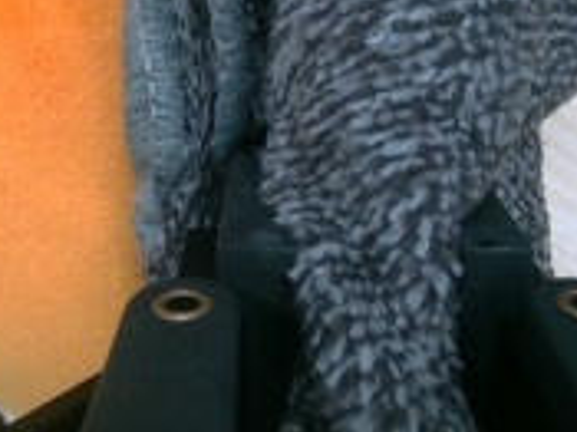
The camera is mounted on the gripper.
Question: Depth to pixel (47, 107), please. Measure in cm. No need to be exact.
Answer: I'd say 10cm.

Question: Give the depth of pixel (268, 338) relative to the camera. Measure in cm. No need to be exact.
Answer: It's 8cm away.

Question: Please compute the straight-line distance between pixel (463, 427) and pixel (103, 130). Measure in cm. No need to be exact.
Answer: Somewhere around 6cm.

